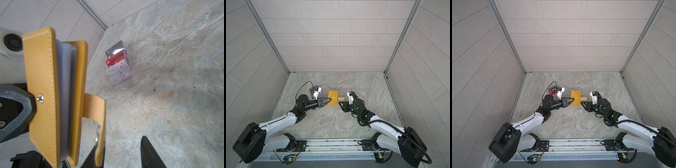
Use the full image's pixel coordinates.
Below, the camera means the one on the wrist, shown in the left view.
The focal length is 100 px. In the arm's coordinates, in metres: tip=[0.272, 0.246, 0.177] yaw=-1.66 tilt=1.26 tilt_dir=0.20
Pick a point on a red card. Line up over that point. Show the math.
Red card: at (114, 59)
Spot straight below the gripper: (178, 157)
Error right in the image ≈ -0.110 m
Error up in the image ≈ 0.289 m
Image right, in the arm's axes = (cos(yaw), sin(yaw)) = (cos(-1.66), sin(-1.66)) = (-0.089, -0.996)
Image up, in the arm's axes = (-sin(yaw), cos(yaw)) = (0.996, -0.089)
Move = error right × image right + error up × image up = -0.110 × (-0.089, -0.996) + 0.289 × (0.996, -0.089) = (0.298, 0.084) m
Goal = tip + move = (0.272, 0.246) + (0.298, 0.084) = (0.570, 0.330) m
Length of the move = √(0.298² + 0.084²) = 0.310 m
Already lined up (within 0.02 m)? 0.310 ≥ 0.02, so no
